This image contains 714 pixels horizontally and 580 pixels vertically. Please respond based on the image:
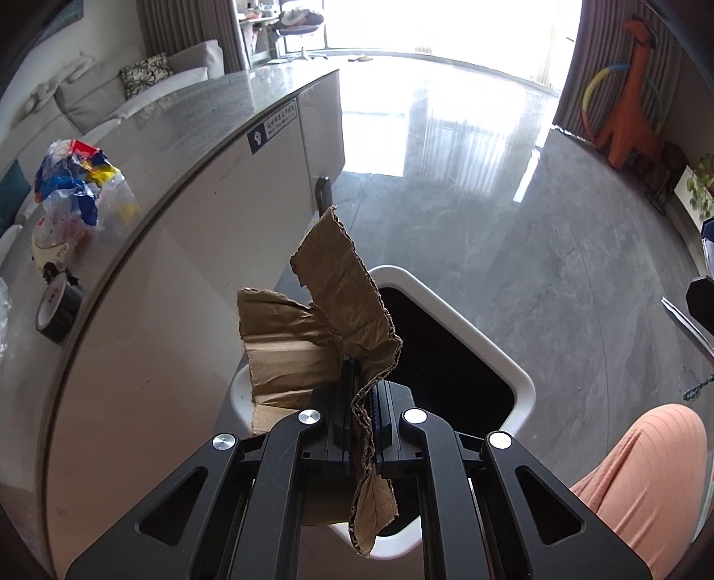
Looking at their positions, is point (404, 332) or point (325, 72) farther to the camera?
point (325, 72)

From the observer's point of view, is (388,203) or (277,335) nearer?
(277,335)

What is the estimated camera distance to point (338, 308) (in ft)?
0.343

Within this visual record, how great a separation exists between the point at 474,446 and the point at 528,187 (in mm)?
1081

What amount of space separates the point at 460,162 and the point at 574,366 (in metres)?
0.810

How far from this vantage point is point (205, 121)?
0.813 feet

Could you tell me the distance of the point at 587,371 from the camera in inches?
18.77

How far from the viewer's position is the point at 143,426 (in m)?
0.174

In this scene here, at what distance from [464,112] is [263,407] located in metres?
1.764

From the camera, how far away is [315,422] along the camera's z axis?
0.074 m

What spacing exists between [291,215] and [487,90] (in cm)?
243.1

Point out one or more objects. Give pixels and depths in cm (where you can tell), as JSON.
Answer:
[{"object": "orange giraffe toy", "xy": [633, 101]}, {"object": "small white toy", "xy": [48, 249]}, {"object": "table", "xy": [188, 116], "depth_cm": 27.7}, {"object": "open white trash bin", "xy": [481, 339], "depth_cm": 22.9}]

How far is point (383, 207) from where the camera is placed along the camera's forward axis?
2.491 feet

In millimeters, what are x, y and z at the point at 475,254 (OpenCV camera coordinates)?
(297, -112, 657)

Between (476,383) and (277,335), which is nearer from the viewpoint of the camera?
(277,335)

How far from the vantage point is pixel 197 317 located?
0.801ft

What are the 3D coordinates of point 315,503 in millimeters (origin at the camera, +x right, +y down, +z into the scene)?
(-16, 75, 79)

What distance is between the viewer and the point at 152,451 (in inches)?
7.20
